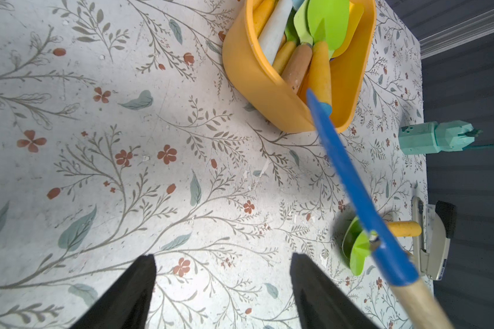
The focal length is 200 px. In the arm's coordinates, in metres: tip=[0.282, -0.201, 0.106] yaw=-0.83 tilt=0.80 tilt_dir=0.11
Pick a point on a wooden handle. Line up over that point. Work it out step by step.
Wooden handle: at (424, 315)
Spot straight below the gripper: (166, 228)
Offset right in the image: about 0.108 m
Offset up in the image: about -0.033 m
Image right, in the arm's axes = (cos(yaw), sin(yaw)) = (cos(-0.83), sin(-0.83)) = (0.675, -0.738)
Image up, in the arm's axes = (-sin(yaw), cos(yaw)) = (0.738, 0.675)
Move = offset right * image right + offset up * image up = 0.108 * (0.675, -0.738) + (-0.033) * (0.738, 0.675) = (0.049, -0.102) m
Goal = tip + move = (0.282, -0.201) + (0.049, -0.102) = (0.331, -0.303) m
Length of the move = sqrt(0.049^2 + (-0.102)^2) = 0.113 m
Lined up to begin with (within 0.02 m)? 0.113 >= 0.02, so no
